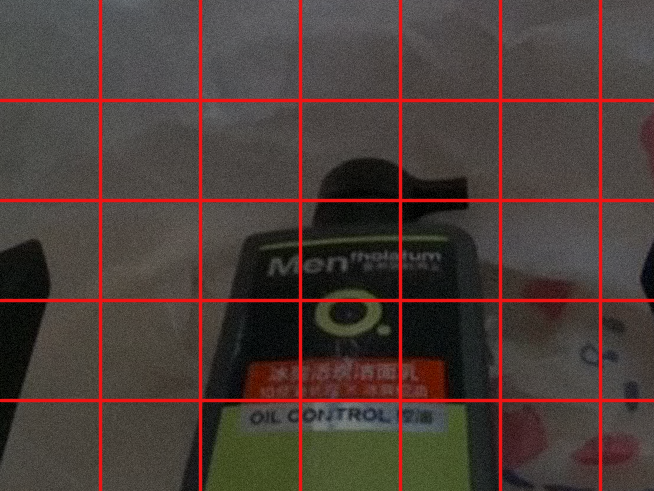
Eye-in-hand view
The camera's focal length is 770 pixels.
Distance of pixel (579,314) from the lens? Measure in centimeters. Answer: The photo places pixel (579,314) at a depth of 19.7 centimetres.
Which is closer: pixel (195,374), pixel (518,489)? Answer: Checking pixel (195,374) against pixel (518,489), the one with less depth is pixel (518,489).
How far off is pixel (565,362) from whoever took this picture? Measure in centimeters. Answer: The estimated depth of pixel (565,362) from the camera is 19.3 centimetres.
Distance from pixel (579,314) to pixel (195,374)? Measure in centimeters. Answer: Straight-line distance, pixel (195,374) to pixel (579,314): 10.3 centimetres.
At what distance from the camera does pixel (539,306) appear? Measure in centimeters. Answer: Pixel (539,306) is at a depth of 20.1 centimetres.
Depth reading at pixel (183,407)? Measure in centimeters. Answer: Looking through the camera, pixel (183,407) is about 20.1 centimetres away.
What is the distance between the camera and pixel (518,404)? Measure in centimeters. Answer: Seen from the camera, pixel (518,404) lies at a depth of 18.7 centimetres.
